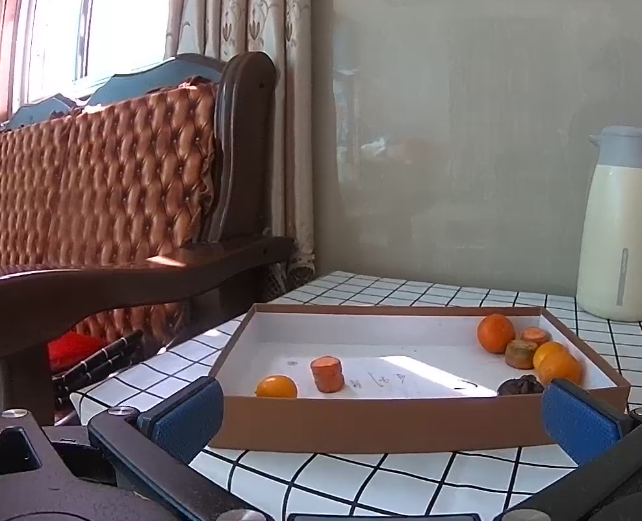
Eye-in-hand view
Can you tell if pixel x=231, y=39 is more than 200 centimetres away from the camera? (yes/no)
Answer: No.
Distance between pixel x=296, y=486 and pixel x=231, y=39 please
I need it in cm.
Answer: Approximately 82.7 centimetres.
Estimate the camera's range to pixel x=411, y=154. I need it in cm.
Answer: Approximately 83.0 centimetres.
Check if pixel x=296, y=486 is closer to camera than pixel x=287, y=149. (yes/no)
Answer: Yes.
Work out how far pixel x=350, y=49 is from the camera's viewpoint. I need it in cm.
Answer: Approximately 85.0 centimetres.
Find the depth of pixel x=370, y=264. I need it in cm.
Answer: Approximately 90.3 centimetres.
